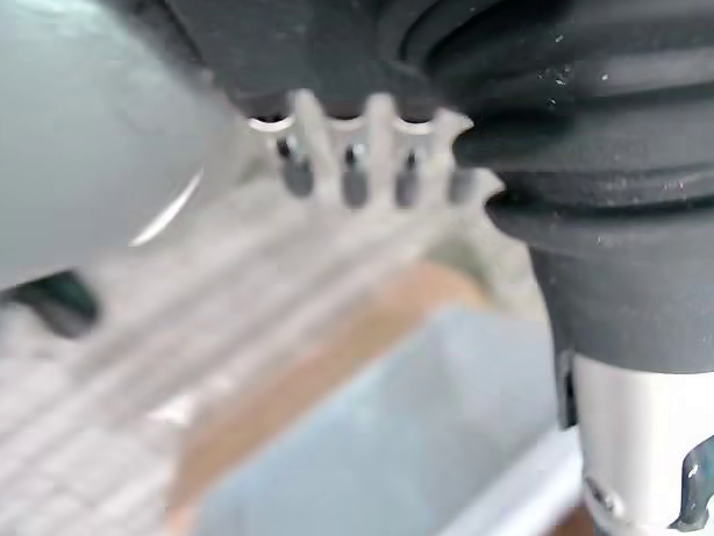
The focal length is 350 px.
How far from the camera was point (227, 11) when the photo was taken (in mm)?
80

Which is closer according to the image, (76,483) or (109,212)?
(109,212)

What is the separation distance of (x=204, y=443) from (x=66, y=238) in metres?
0.48

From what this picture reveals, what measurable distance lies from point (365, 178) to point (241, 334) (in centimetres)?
50.7

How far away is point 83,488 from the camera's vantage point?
1.864 ft

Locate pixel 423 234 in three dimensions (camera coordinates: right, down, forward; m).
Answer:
(0.136, -0.067, 0.712)

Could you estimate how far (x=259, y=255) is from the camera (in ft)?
1.97

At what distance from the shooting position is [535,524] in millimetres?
211

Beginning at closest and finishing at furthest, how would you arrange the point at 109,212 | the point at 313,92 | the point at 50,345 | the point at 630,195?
1. the point at 630,195
2. the point at 313,92
3. the point at 109,212
4. the point at 50,345

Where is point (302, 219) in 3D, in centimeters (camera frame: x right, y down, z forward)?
(-9.4, -8.4, 61.5)

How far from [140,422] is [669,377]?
0.70m

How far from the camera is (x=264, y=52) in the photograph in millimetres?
92

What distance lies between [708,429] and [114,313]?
2.111 feet

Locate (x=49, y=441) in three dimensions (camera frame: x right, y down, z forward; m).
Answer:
(-0.472, 0.266, 0.536)

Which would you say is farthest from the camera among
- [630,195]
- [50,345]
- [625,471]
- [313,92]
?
[50,345]

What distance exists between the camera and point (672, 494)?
0.263 ft

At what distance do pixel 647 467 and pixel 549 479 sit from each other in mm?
176

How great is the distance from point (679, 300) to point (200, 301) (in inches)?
23.99

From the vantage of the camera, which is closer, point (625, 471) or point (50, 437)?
point (625, 471)

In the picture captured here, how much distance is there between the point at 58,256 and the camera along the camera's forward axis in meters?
0.19

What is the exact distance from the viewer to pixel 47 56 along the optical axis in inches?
4.93

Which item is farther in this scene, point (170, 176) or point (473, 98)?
point (170, 176)

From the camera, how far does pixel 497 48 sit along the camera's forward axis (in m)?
0.06
